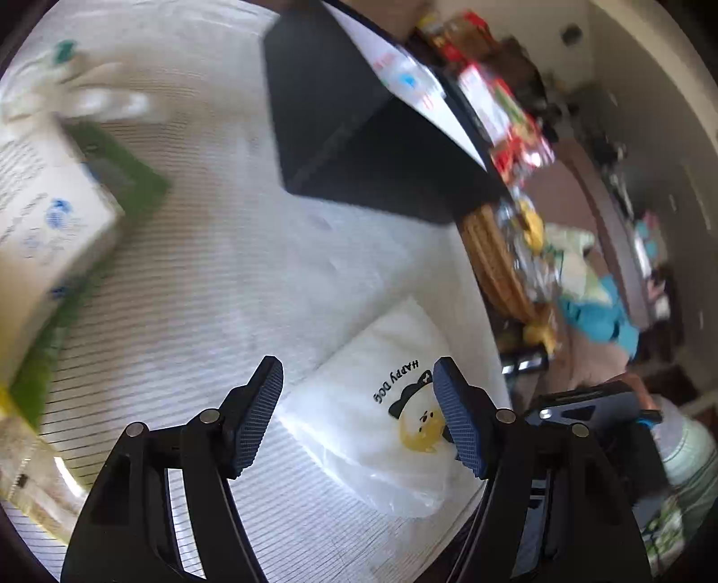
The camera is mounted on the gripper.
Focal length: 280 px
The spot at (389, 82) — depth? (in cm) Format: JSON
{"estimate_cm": 34.3}
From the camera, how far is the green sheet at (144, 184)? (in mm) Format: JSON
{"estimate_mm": 138}
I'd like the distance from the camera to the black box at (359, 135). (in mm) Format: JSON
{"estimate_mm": 153}
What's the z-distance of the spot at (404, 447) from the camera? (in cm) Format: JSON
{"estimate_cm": 18.3}
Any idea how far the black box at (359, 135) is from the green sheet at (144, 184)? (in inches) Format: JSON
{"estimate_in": 5.9}
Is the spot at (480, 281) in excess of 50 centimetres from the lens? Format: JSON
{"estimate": false}
